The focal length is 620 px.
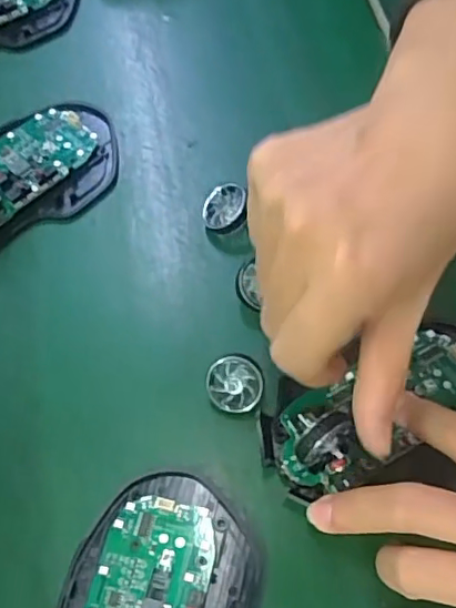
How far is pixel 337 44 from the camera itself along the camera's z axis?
41.0 cm

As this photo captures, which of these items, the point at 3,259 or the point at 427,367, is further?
the point at 3,259

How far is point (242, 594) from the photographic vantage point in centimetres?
23.8

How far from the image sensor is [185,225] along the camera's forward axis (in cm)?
33.5

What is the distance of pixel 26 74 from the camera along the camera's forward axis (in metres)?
0.395

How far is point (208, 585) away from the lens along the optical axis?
0.236 meters

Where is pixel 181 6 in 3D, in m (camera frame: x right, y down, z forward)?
(-0.030, -0.184, 0.421)

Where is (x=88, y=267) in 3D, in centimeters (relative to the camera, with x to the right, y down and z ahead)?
(-7.2, -1.6, 32.4)

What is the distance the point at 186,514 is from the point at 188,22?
0.306 metres

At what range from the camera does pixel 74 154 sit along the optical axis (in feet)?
1.147

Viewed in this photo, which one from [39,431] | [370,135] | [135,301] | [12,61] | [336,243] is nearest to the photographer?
[336,243]

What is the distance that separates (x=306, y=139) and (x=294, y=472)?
0.132 metres

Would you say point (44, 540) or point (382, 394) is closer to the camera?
point (382, 394)

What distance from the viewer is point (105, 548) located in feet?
0.798

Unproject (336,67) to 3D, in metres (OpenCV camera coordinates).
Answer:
(0.066, -0.141, 0.401)

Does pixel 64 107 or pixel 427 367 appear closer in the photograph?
pixel 427 367

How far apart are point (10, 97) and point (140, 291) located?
0.161 m

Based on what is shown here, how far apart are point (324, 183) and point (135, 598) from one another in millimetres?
171

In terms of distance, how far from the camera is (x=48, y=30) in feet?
1.349

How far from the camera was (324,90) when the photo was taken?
0.390m

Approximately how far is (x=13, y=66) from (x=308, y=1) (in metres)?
0.193

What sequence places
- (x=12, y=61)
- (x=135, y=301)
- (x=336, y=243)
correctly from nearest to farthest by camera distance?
1. (x=336, y=243)
2. (x=135, y=301)
3. (x=12, y=61)

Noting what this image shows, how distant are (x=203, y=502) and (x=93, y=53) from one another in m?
0.286
